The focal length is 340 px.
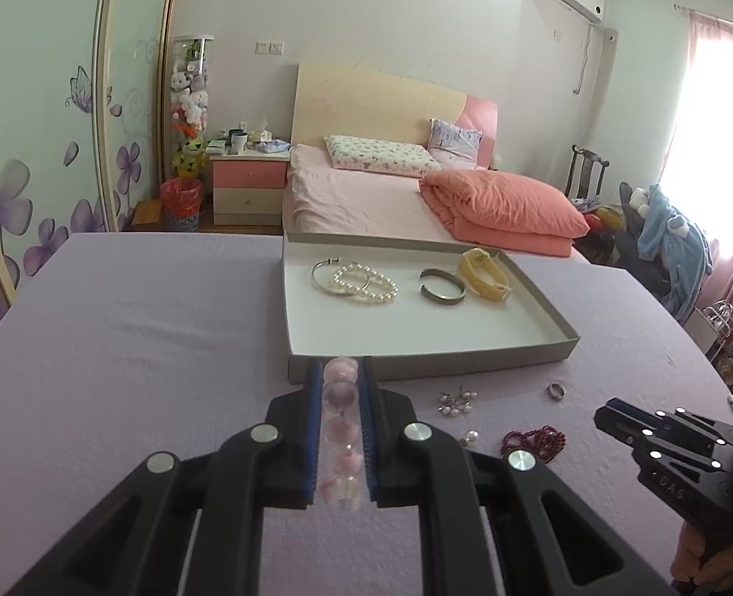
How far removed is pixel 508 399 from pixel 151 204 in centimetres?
191.0

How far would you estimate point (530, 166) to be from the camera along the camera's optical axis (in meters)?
2.595

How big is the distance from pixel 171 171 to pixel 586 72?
355.2 centimetres

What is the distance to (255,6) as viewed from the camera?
1421 millimetres

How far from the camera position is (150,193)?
1713 millimetres

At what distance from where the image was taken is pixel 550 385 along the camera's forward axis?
1.043 ft

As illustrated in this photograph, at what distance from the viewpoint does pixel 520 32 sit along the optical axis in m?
1.833

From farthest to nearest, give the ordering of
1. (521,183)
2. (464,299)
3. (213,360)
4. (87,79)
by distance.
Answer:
(521,183)
(87,79)
(464,299)
(213,360)

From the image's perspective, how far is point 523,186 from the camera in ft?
4.411

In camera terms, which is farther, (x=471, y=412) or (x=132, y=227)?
(x=132, y=227)

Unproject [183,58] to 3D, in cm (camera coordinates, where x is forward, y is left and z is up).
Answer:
(139.3, 103.3, 138.6)

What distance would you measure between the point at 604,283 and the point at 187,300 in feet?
2.411

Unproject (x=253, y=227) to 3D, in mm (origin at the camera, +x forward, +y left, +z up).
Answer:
(1945, 679, 427)

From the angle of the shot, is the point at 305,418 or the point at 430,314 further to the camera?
the point at 430,314

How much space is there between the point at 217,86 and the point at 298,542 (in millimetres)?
2291

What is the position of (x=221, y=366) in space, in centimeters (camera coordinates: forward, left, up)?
(26.8, 12.3, -5.9)

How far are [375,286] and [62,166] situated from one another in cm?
123.2

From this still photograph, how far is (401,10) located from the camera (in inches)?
64.35

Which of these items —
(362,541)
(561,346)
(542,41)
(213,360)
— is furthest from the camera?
(542,41)

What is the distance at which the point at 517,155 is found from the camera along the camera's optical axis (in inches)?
98.50

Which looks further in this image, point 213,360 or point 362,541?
point 213,360

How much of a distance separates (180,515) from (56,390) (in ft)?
0.882

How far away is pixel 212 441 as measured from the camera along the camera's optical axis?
21.1 cm
